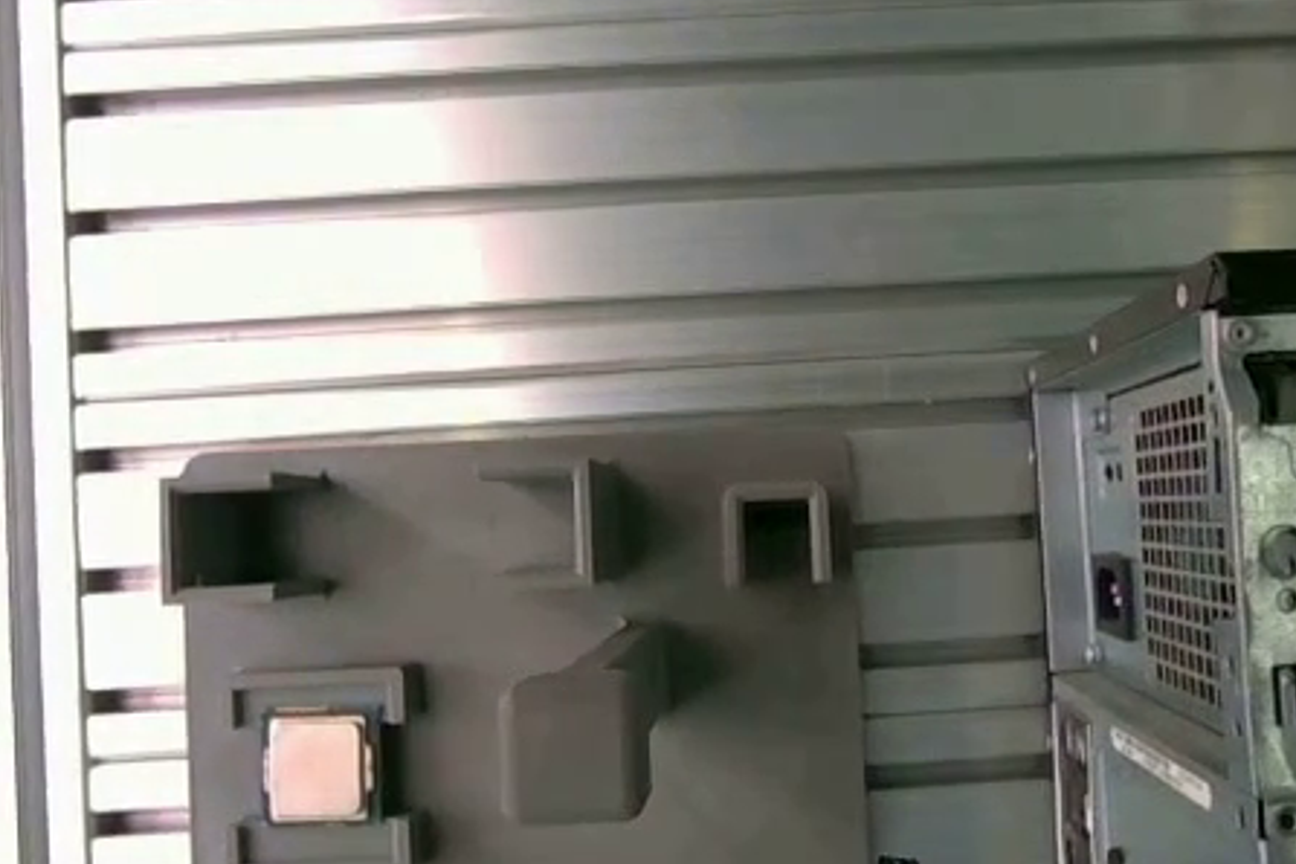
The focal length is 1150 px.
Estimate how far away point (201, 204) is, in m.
0.385
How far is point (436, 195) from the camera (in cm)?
38.6
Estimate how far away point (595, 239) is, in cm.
38.6
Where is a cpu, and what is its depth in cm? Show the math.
Location: (320, 766)
Edges: (265, 768), (375, 768)
Apparent size = 375 - 265 = 110 px
Real size: about 3.4 cm
Distance from the camera = focal length * real size / apparent size = 1150 * 3.4 / 110 = 35.5 cm
